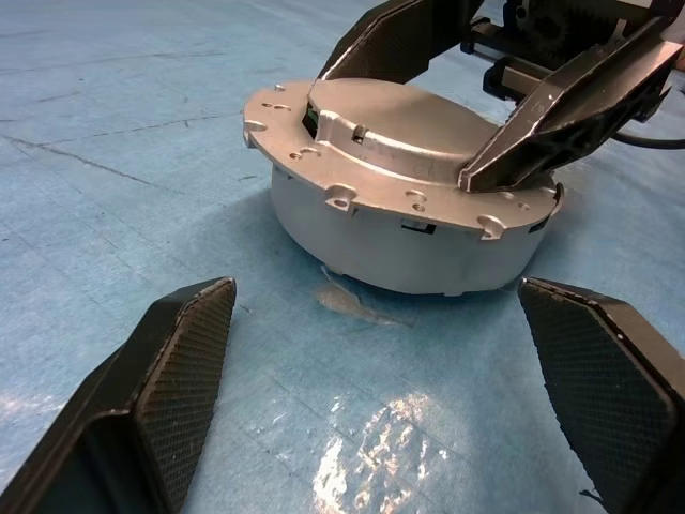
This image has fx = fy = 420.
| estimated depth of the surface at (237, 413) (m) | 0.089 |
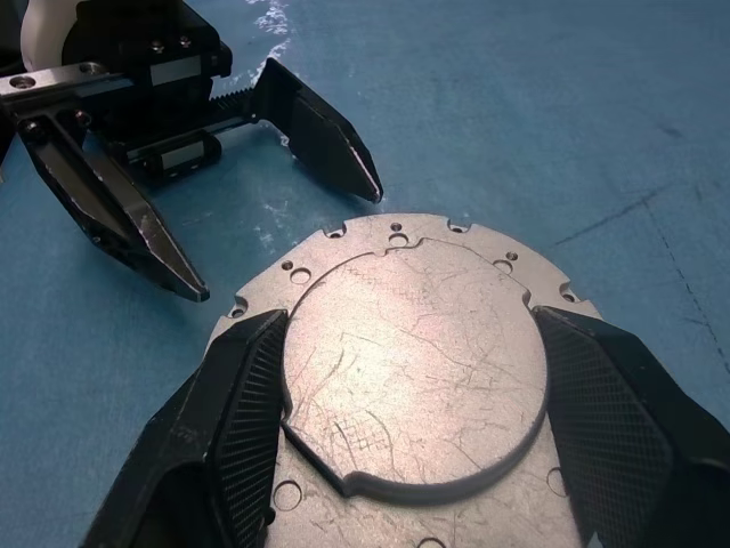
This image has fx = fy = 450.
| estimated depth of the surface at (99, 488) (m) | 0.126 |
